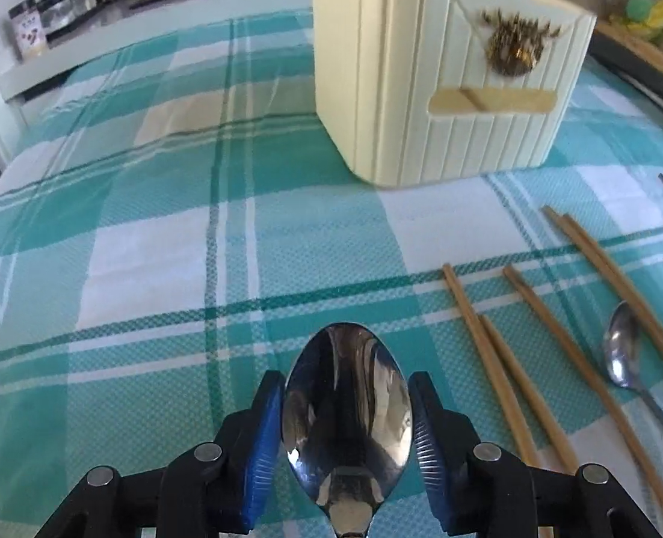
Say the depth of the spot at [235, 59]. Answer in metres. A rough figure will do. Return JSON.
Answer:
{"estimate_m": 0.37}
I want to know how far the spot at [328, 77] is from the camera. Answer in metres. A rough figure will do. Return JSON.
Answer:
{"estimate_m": 0.22}
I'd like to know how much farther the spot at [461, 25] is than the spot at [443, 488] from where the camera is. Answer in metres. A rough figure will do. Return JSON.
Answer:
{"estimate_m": 0.07}
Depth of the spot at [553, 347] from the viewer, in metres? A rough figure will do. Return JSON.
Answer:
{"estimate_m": 0.15}
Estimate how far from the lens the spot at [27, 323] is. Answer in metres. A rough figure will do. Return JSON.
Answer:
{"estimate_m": 0.16}
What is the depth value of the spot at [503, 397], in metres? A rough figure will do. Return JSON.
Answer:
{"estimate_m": 0.14}
